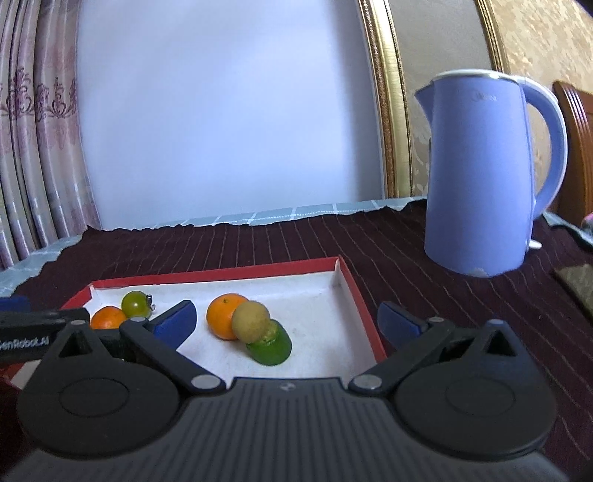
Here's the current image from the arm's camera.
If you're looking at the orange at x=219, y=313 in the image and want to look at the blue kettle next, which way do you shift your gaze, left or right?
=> Right.
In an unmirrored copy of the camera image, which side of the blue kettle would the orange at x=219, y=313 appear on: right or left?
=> Left.
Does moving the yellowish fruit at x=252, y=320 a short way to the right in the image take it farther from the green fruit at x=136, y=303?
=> Yes.
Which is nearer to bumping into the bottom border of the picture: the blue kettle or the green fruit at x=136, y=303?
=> The green fruit.
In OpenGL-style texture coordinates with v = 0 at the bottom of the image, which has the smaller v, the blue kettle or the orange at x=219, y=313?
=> The orange.
